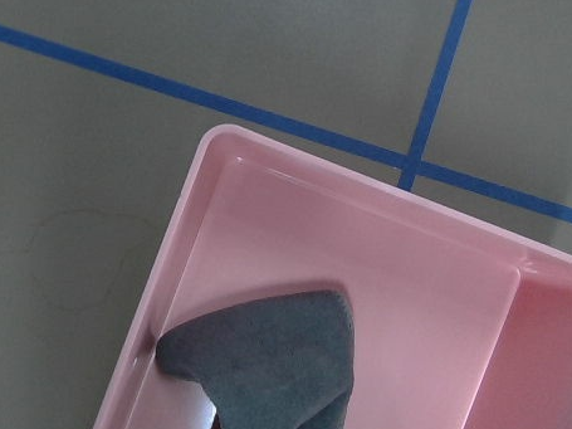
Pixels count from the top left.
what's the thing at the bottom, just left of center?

A dark grey cloth

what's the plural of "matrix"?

The plural is "matrices", though "matrixes" is also accepted.

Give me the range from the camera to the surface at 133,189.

Approximately 38.9cm.

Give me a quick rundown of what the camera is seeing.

A pink tray sits on a grey surface marked with crossing blue lines. A dark grey cloth lies crumpled inside the tray. Another pink section is partly visible at the right edge.

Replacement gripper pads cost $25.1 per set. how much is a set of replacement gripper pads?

A set costs $25.1.

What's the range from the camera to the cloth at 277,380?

Approximately 35.5cm.

